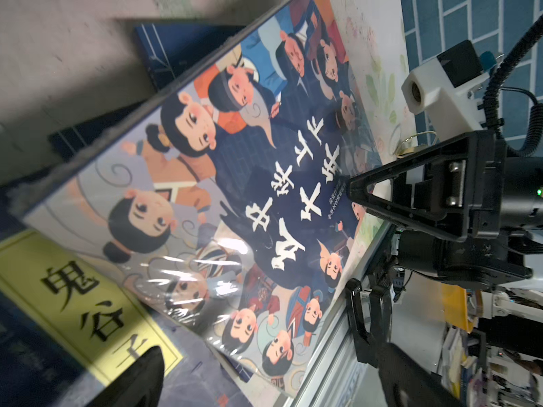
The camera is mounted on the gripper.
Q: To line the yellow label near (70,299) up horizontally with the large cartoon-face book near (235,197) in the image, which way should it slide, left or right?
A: right
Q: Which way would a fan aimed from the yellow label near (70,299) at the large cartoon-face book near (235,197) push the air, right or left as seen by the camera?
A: right
